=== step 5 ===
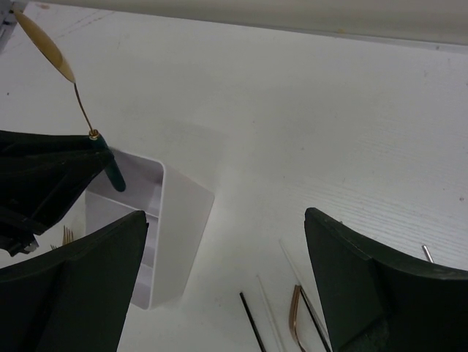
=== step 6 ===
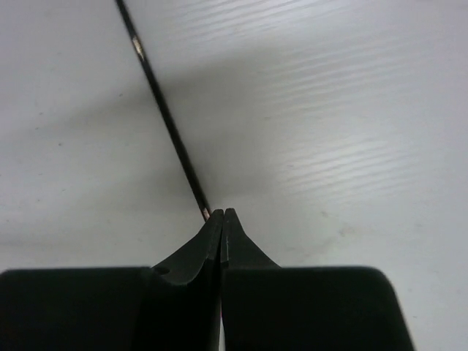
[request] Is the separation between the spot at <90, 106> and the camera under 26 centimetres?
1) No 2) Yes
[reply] 2
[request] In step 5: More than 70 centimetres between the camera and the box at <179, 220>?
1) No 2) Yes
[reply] 1
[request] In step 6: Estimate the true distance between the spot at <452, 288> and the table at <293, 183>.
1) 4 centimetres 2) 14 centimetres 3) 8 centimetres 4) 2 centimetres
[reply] 2
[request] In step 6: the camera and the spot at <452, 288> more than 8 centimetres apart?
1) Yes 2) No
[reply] 1
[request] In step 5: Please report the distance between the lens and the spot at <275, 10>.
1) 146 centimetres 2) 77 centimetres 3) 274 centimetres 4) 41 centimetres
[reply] 4
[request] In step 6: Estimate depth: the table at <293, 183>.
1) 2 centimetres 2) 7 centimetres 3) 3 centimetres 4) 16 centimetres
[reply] 4
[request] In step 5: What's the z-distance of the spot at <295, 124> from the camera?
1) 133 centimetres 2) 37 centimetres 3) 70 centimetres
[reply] 2
